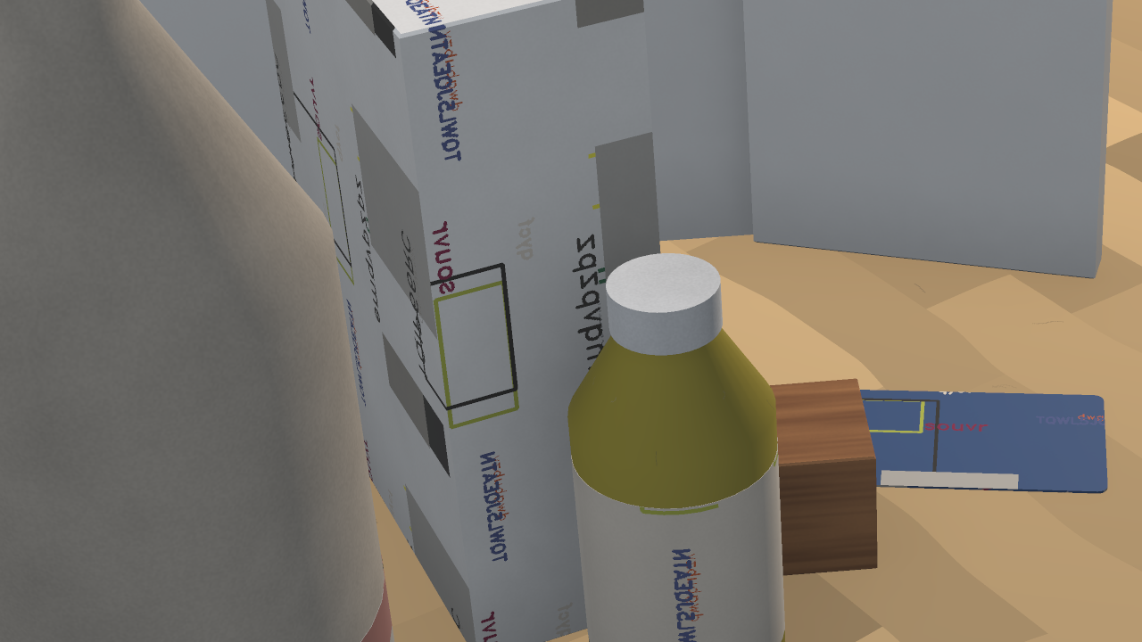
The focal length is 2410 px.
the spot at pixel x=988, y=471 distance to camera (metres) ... 0.766
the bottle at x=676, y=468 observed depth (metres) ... 0.627
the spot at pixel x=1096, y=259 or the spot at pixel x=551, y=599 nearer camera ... spot at pixel x=551, y=599
